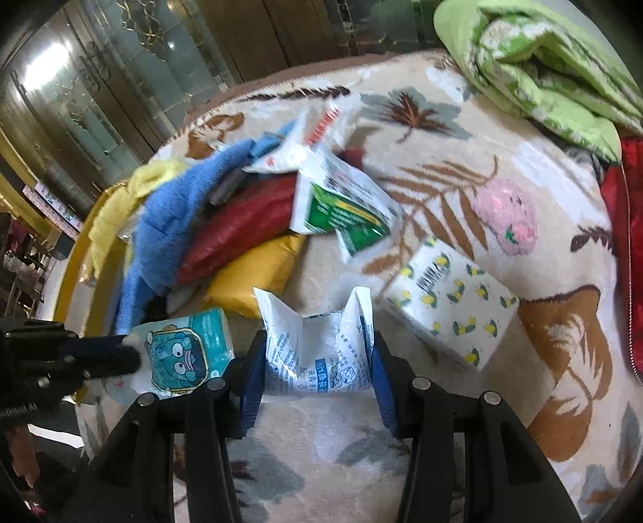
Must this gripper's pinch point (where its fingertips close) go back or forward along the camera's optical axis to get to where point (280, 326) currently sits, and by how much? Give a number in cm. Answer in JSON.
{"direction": "back", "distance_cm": 3.1}

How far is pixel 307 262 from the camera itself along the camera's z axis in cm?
17.8

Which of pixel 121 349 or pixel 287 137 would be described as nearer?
pixel 121 349

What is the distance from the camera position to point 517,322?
4.69 inches

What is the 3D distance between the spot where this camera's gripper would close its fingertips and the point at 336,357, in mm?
38

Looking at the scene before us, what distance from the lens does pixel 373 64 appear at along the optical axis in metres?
0.33

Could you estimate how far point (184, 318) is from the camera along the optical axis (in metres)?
0.13

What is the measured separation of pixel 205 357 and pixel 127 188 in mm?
260

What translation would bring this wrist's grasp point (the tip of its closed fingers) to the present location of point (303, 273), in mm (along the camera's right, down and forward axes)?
(-12, -36, 47)

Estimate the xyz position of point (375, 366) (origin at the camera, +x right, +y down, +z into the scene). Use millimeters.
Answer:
(23, 38, 95)

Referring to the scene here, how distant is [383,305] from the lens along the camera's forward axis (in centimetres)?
15.3

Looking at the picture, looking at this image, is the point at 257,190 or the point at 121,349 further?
the point at 257,190

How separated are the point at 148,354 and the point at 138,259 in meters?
0.10

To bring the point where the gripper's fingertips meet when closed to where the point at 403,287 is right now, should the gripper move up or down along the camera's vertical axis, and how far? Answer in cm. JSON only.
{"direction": "up", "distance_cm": 2.8}

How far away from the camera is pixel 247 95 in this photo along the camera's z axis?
1.249 ft

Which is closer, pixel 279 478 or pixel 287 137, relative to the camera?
pixel 279 478

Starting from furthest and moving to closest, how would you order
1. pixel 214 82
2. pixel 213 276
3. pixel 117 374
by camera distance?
pixel 214 82 → pixel 213 276 → pixel 117 374

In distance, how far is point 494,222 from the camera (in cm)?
13.9

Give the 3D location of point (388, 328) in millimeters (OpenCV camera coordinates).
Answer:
(43, 34, 145)

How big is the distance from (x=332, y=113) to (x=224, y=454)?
24.9 cm

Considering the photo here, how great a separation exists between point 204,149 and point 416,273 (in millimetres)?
321

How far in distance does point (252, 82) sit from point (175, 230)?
1.529ft

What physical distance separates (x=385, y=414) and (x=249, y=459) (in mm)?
107

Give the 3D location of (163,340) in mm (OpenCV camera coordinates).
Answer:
(-90, 39, 119)

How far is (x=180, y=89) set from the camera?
717mm

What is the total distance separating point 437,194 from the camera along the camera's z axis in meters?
0.17

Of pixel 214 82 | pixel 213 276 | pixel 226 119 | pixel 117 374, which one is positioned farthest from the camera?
pixel 214 82
